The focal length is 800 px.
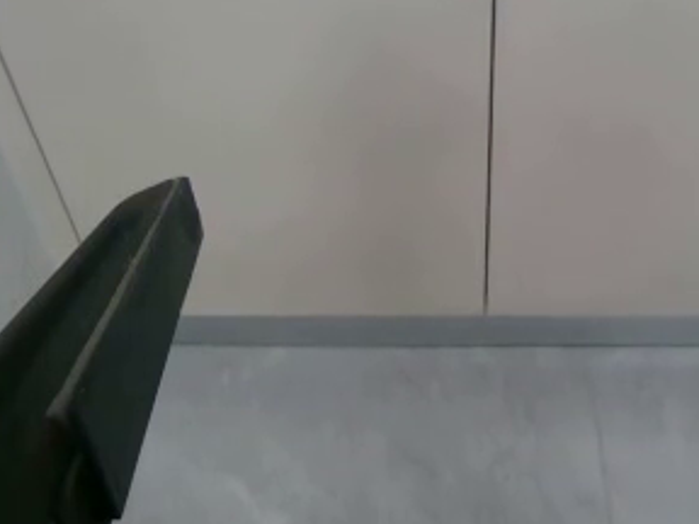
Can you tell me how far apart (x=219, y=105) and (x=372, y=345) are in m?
0.426

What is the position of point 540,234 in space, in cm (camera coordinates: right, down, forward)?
(18.7, -2.8, 77.2)

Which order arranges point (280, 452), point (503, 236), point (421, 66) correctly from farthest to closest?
1. point (280, 452)
2. point (503, 236)
3. point (421, 66)

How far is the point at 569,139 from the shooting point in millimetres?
687

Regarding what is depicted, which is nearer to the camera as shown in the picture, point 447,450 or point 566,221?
point 566,221

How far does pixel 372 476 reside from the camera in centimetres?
89.7

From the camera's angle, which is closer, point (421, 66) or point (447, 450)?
point (421, 66)

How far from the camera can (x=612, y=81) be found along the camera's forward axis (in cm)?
63.8

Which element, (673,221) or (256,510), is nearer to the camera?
(673,221)

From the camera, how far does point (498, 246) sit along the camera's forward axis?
79.3cm

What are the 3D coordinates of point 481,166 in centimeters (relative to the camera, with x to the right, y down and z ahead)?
(12.0, -8.8, 71.9)

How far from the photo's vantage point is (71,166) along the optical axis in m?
0.772

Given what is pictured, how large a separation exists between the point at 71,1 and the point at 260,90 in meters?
0.161

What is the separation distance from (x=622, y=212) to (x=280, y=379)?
479 millimetres

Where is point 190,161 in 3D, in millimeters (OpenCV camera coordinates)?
(-146, -94, 751)

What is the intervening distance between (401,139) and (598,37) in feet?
0.629

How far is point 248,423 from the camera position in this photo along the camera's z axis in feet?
3.178

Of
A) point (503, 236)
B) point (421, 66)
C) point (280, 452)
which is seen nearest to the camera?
point (421, 66)

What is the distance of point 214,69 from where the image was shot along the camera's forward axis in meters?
0.676

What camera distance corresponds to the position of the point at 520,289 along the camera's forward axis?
0.834 meters

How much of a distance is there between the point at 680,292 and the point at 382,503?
39.2cm

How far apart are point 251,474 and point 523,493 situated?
0.303 metres

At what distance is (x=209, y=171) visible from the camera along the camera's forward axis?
75.9 centimetres
